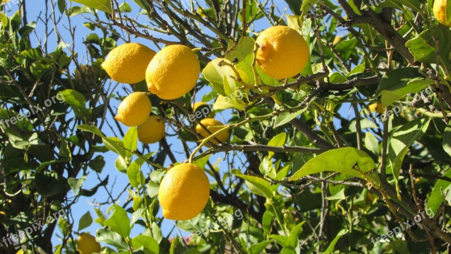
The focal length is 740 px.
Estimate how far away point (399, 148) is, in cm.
103.3
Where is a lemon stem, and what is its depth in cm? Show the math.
Position in the image: (206, 141)
Edges: (188, 161), (229, 125)
Apparent size = sqrt((229 - 188)^2 + (161 - 125)^2) = 55 px
True size: about 7.2 cm
Distance from the camera = focal length * true size / apparent size = 740 * 7.2 / 55 = 96.9 cm
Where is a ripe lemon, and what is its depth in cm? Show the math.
Position in the image: (184, 192)
Edges: (172, 219), (195, 165)
Apparent size = sqrt((195 - 172)^2 + (219 - 165)^2) = 59 px
True size: about 7.5 cm
Distance from the camera = focal length * true size / apparent size = 740 * 7.5 / 59 = 94.1 cm
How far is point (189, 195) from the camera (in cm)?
94.4
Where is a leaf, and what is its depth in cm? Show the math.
Position in the image: (341, 164)
Edges: (294, 173), (374, 164)
Apparent size = sqrt((374 - 294)^2 + (173 - 164)^2) = 81 px
True size: about 10.4 cm
Distance from the camera = focal length * true size / apparent size = 740 * 10.4 / 81 = 95.0 cm
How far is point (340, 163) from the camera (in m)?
0.96
